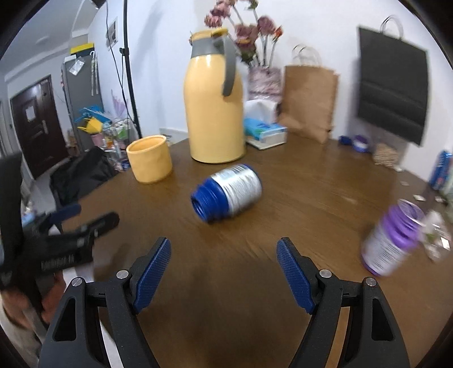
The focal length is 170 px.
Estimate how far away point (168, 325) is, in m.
0.140
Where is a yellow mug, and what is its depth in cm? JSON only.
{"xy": [148, 155], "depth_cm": 31.9}
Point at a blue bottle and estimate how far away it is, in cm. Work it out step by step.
Position in the image: (232, 189)
Endpoints: (194, 209), (258, 177)
Span in pixels = sqrt((258 - 194)**2 + (209 - 177)**2) = 72 px
Actual span ~ 10.5 cm
Distance from the camera = focal length * actual span / span in pixels = 170 * 10.5 / 72 = 24.8 cm
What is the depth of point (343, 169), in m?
0.367
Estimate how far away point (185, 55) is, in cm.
73.6
